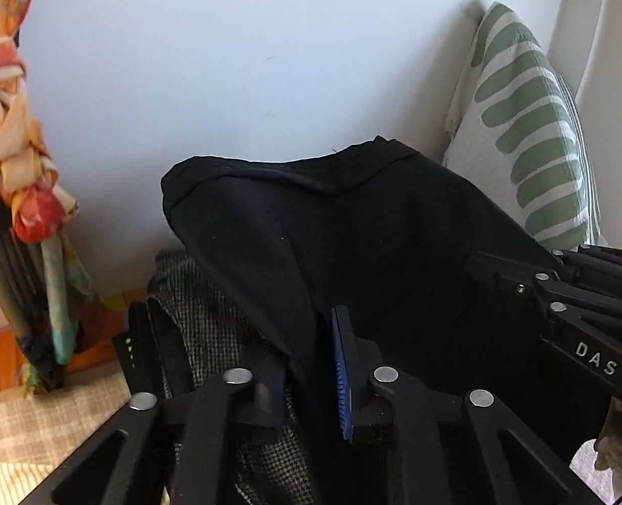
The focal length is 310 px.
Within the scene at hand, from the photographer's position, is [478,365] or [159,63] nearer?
[478,365]

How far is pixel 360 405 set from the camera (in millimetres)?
71

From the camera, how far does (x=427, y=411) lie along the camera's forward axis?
0.207 feet

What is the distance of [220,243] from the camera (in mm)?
110

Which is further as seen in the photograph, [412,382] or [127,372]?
[127,372]

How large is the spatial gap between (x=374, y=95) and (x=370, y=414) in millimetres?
325

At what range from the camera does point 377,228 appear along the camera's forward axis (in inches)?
6.82

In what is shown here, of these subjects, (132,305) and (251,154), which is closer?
(132,305)

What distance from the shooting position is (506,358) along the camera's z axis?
0.424 feet

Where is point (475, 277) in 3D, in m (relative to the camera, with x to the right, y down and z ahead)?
(0.091, 0.015, 0.157)

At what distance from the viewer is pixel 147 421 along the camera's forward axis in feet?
0.194

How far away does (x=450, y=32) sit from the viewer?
30.3 centimetres

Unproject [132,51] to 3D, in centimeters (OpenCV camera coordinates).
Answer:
(-11.9, -13.1, 15.0)

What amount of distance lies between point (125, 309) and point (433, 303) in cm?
27.2

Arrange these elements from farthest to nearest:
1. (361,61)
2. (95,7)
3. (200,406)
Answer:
1. (361,61)
2. (95,7)
3. (200,406)

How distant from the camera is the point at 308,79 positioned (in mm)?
252

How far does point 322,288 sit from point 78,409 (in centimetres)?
21.8

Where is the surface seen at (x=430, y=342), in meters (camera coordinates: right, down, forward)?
(0.061, 0.047, 0.147)

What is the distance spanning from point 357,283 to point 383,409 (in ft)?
0.315

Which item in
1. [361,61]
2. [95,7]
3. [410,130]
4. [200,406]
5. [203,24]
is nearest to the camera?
[200,406]

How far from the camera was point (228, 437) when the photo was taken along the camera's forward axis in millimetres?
58

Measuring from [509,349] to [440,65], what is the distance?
0.365m

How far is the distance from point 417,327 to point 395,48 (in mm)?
289
